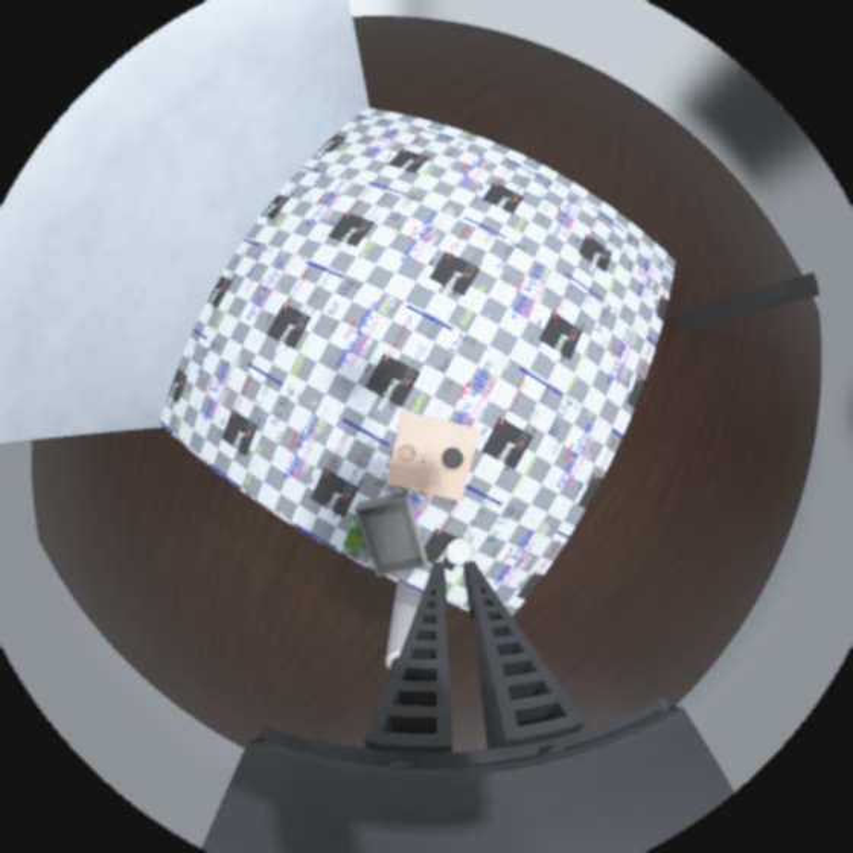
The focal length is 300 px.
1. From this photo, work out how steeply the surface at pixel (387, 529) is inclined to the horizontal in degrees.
Around 0 deg.
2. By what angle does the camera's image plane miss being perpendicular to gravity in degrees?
Around 3 deg.
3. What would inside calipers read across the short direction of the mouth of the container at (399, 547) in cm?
Around 8.0 centimeters.
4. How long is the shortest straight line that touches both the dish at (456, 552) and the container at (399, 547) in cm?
Around 3.8 centimeters.
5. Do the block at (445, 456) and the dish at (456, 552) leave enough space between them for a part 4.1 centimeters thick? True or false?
True.
